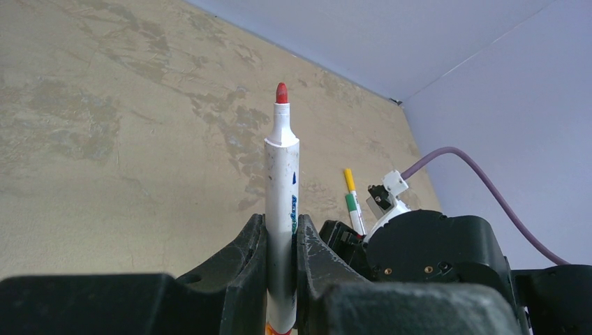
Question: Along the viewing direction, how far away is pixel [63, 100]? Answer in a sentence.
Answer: Looking through the camera, pixel [63, 100] is about 29.0 cm away.

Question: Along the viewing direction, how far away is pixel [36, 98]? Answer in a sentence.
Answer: Looking through the camera, pixel [36, 98] is about 27.6 cm away.

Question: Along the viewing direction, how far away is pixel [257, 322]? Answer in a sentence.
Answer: Looking through the camera, pixel [257, 322] is about 9.2 cm away.

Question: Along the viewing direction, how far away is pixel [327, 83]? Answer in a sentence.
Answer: Looking through the camera, pixel [327, 83] is about 64.6 cm away.

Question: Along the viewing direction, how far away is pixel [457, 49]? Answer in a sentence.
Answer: Looking through the camera, pixel [457, 49] is about 74.9 cm away.

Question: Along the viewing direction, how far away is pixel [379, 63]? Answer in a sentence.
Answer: Looking through the camera, pixel [379, 63] is about 74.1 cm away.

